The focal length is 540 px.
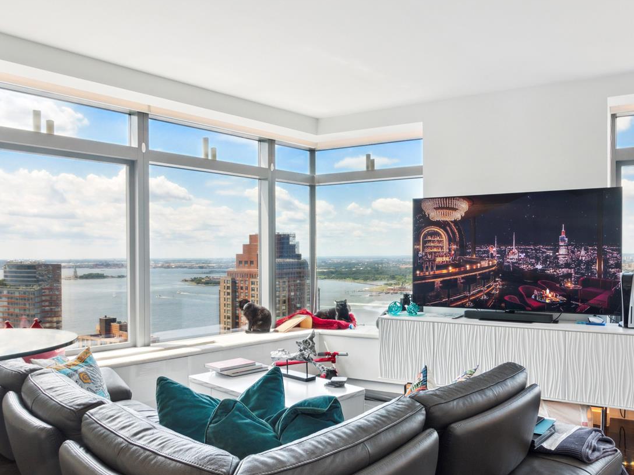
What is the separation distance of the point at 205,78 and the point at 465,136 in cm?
228

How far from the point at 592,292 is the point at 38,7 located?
13.5 feet

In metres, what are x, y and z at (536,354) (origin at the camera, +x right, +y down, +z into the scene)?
(1.72, 0.91, 4.02)

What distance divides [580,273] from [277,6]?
2908 mm

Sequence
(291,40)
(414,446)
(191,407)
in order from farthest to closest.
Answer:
(291,40)
(191,407)
(414,446)

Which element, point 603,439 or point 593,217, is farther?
point 593,217

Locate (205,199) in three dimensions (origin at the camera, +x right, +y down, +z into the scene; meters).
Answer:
(-1.03, -0.35, 5.31)

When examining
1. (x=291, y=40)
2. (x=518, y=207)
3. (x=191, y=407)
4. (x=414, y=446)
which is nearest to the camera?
(x=414, y=446)

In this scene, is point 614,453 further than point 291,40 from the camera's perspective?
No

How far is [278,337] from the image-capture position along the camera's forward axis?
17.0 ft

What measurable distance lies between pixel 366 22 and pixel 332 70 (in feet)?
2.99

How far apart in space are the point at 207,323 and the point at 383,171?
2339 millimetres

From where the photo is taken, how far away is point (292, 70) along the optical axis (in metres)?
4.25

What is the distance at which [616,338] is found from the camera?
367 cm

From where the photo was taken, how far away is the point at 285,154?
19.6 ft

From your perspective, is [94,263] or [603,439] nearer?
[603,439]

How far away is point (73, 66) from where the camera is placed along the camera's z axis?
3.99 meters

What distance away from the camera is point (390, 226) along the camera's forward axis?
5603mm

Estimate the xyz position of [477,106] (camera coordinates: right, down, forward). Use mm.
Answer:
(1445, -1165, 4759)

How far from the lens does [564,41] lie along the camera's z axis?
3.50m

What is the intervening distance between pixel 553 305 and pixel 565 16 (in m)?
2.17

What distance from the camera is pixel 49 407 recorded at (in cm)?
192

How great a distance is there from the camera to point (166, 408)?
6.51 ft
